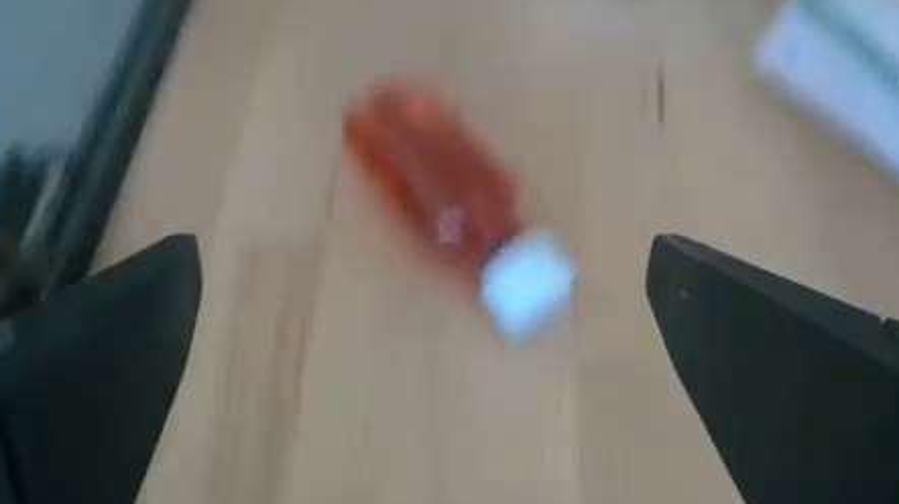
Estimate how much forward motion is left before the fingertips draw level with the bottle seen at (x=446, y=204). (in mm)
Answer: Still 127 millimeters.
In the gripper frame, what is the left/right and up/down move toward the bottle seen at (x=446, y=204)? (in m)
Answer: Shift 0.016 meters right and 0.044 meters down.
